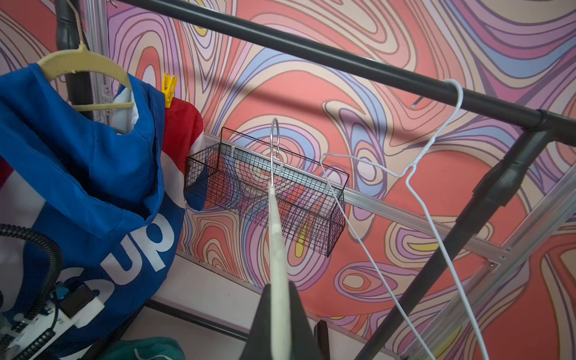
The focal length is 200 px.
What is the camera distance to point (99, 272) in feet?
1.21

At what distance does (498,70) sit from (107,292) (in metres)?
0.89

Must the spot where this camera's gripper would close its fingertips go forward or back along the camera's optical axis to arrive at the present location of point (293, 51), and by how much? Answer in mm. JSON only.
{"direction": "forward", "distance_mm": 137}

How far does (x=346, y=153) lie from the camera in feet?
1.79

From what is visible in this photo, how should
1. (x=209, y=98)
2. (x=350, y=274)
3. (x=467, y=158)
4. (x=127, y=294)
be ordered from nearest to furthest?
(x=127, y=294), (x=467, y=158), (x=209, y=98), (x=350, y=274)

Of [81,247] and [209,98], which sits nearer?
[81,247]

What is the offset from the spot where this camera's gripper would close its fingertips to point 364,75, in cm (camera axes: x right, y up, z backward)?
(9.8, 16.2, -13.6)

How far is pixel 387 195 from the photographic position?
55.0cm

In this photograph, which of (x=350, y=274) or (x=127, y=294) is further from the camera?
(x=350, y=274)

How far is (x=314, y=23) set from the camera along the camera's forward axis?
478 millimetres

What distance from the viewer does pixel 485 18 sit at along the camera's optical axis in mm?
398

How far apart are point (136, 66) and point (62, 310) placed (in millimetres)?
622

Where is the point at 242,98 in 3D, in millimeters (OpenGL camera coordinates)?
(-101, 216, -573)

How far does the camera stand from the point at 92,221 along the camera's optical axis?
27.0 cm

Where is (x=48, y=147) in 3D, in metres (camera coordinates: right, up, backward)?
(-0.273, 0.036, -0.240)

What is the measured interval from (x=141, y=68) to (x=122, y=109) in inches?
15.24

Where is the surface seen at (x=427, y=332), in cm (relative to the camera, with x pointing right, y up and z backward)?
(46.5, -44.1, -62.5)

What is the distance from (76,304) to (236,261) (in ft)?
1.74

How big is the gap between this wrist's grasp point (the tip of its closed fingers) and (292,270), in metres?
0.67

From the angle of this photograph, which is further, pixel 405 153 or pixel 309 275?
pixel 309 275

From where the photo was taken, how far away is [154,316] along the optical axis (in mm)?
577

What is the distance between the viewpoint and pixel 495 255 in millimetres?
491

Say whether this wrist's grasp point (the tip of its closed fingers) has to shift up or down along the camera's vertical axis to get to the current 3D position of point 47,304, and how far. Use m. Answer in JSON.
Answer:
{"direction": "down", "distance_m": 0.093}

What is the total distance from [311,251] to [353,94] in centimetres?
46.0

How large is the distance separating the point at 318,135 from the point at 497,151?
403 mm

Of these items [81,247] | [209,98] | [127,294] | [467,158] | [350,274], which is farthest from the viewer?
[350,274]

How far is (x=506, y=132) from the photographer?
441 mm
